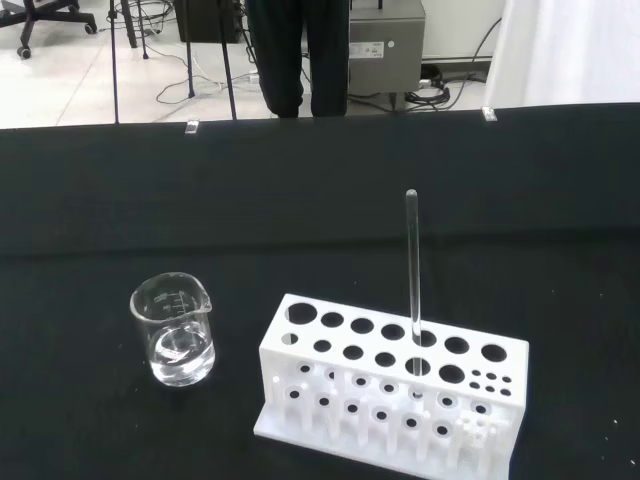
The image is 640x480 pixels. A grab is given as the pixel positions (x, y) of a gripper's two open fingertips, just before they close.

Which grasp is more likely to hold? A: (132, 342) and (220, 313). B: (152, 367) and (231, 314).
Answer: A

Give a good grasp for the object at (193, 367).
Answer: [[125, 330], [218, 304]]

